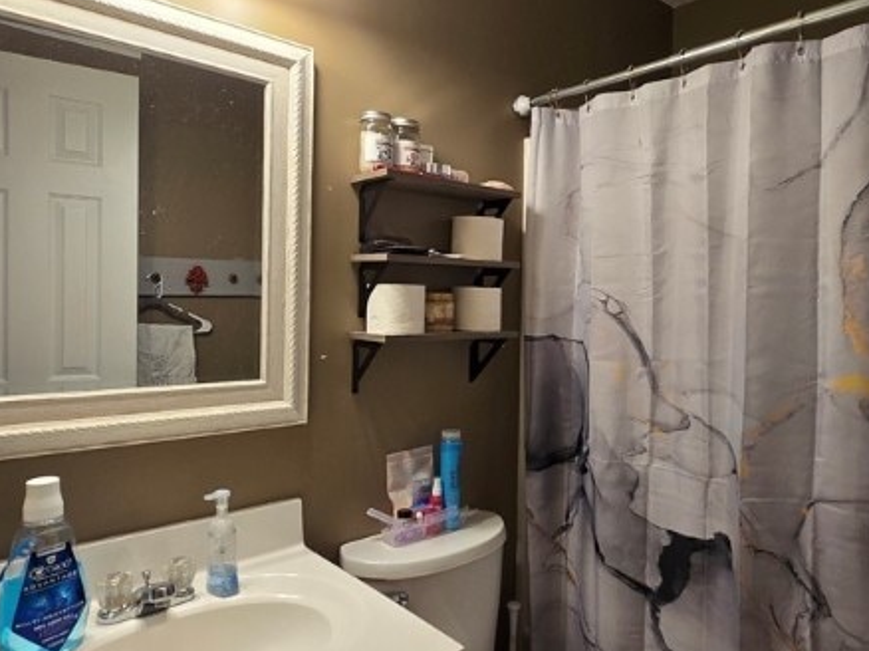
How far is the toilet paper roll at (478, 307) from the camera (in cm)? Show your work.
Edges: (454, 310), (502, 310)
Actual size ~ 12.1 cm
Size in the image = 502 - 454 = 48 px
Focal length ~ 620 px
Distance from the camera = focal length * actual size / size in the image = 620 * 12.1 / 48 = 156.3 cm
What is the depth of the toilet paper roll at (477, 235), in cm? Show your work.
Edges: (450, 239), (503, 239)
Actual size ~ 13.3 cm
Size in the image = 503 - 450 = 53 px
Distance from the camera = focal length * actual size / size in the image = 620 * 13.3 / 53 = 155.6 cm
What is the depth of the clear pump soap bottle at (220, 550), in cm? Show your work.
Edges: (221, 488), (222, 598)
Actual size ~ 20.1 cm
Size in the image = sqrt((222 - 221)**2 + (598 - 488)**2) = 110 px
Distance from the camera = focal length * actual size / size in the image = 620 * 20.1 / 110 = 113.3 cm
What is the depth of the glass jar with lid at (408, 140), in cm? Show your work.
Edges: (403, 116), (408, 169)
Actual size ~ 12.1 cm
Size in the image = sqrt((408 - 403)**2 + (169 - 116)**2) = 53 px
Distance from the camera = focal length * actual size / size in the image = 620 * 12.1 / 53 = 141.5 cm
